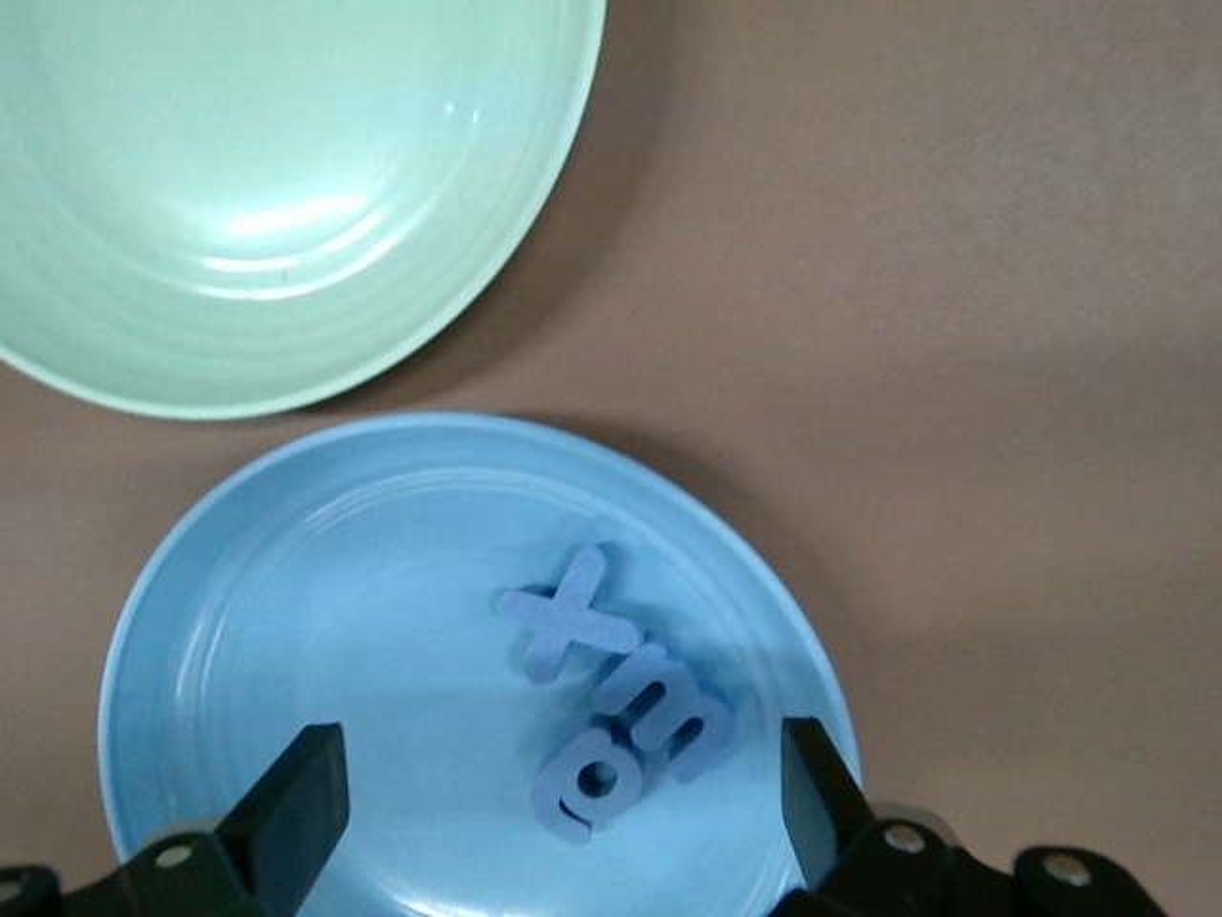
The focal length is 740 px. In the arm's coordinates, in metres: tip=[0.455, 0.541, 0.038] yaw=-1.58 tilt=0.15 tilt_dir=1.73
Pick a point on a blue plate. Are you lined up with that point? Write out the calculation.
Blue plate: at (287, 631)
Where the gripper would land: (591, 669)
Error right in the picture: about -0.085 m
Error up in the picture: about 0.008 m
Picture right, in the arm's axes = (cos(yaw), sin(yaw)) = (cos(-1.58), sin(-1.58)) = (-0.009, -1.000)
Picture up, in the arm's axes = (-sin(yaw), cos(yaw)) = (1.000, -0.009)
Move = error right * picture right + error up * picture up = -0.085 * (-0.009, -1.000) + 0.008 * (1.000, -0.009) = (0.009, 0.085) m
Target = tip + move = (0.455, 0.541) + (0.009, 0.085) = (0.464, 0.626) m
Length of the move = sqrt(0.009^2 + 0.085^2) = 0.085 m
Lined up (within 0.02 m)? 0.085 >= 0.02, so no
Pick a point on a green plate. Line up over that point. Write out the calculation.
Green plate: at (251, 211)
Where the gripper would land: (591, 669)
Error right in the picture: about -0.089 m
Error up in the picture: about 0.122 m
Picture right, in the arm's axes = (cos(yaw), sin(yaw)) = (cos(-1.58), sin(-1.58)) = (-0.009, -1.000)
Picture up, in the arm's axes = (-sin(yaw), cos(yaw)) = (1.000, -0.009)
Move = error right * picture right + error up * picture up = -0.089 * (-0.009, -1.000) + 0.122 * (1.000, -0.009) = (0.123, 0.088) m
Target = tip + move = (0.455, 0.541) + (0.123, 0.088) = (0.578, 0.629) m
Length of the move = sqrt(0.123^2 + 0.088^2) = 0.151 m
Already lined up (within 0.02 m)? 0.151 >= 0.02, so no
